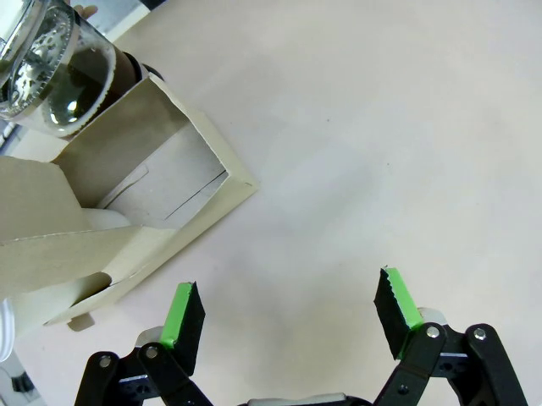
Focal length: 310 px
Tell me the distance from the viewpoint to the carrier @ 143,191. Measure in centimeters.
25.8
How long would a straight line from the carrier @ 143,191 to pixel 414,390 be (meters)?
0.253
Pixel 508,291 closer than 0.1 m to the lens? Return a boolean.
false
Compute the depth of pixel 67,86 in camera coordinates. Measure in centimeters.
15.3
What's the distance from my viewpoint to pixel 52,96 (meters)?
0.148
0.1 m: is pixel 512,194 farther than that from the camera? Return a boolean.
true
